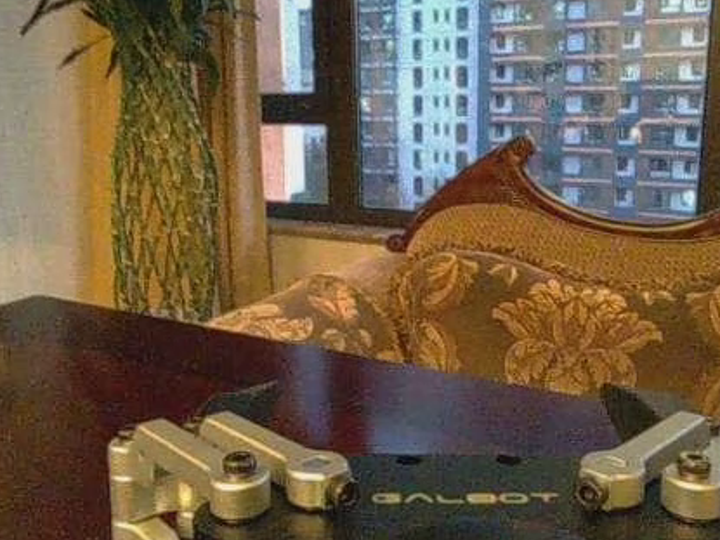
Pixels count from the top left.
**Give me the depth of the surface at [438, 70]. Tell me briefly.**
Around 6.8 ft.

**In this image, is the surface at [229, 122] over 4 ft away from the camera?**
yes

**What's the camera depth reading for the surface at [285, 214]? Tell me briefly.**
Estimated at 8.1 ft.

